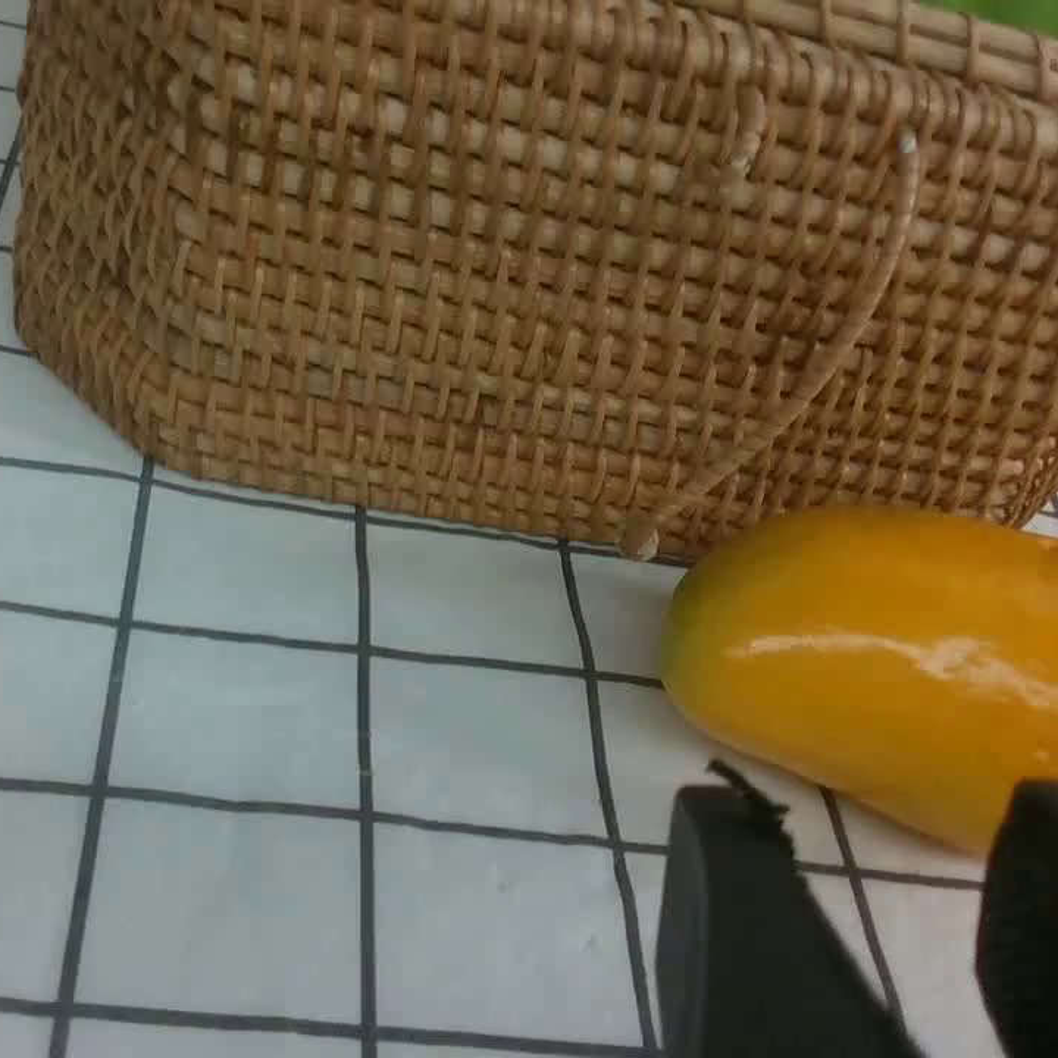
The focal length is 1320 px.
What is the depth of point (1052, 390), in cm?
26.3
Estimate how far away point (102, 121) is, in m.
0.254
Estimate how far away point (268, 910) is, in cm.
22.4
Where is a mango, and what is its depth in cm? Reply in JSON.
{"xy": [926, 656], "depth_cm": 23.1}
